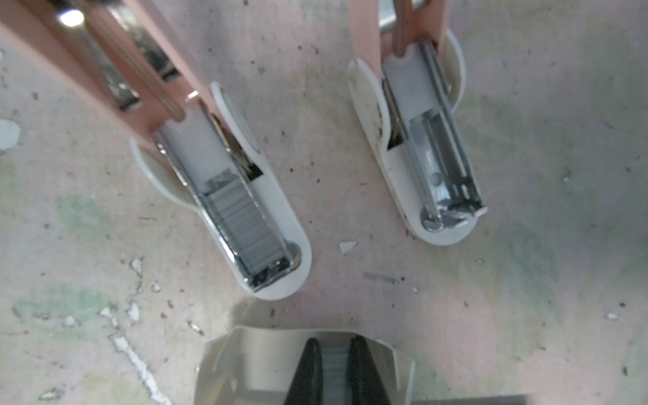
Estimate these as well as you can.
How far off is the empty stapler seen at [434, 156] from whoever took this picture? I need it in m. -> ~0.080 metres
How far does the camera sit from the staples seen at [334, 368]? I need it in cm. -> ~7.7 centimetres
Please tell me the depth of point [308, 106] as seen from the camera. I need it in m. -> ~0.095 metres
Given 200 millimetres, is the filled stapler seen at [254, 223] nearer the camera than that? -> yes
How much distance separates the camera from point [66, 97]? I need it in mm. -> ~93 millimetres
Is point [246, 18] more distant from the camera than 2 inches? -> yes
